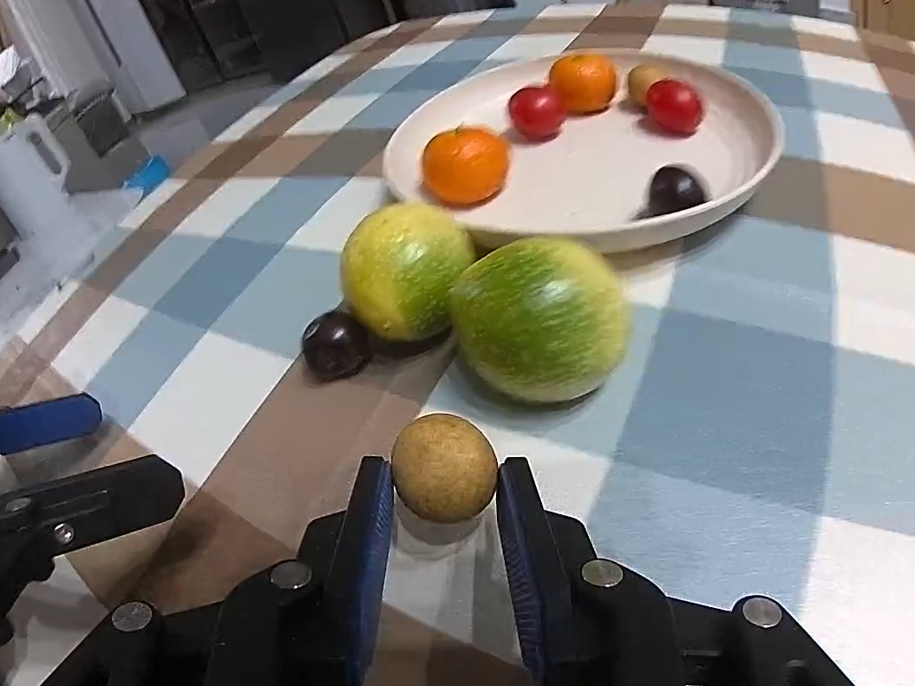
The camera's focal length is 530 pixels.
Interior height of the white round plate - 25 millimeters
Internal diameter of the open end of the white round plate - 190 millimeters
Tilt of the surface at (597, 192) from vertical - 90 deg
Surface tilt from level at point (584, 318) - 51 deg
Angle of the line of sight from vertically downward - 44 deg
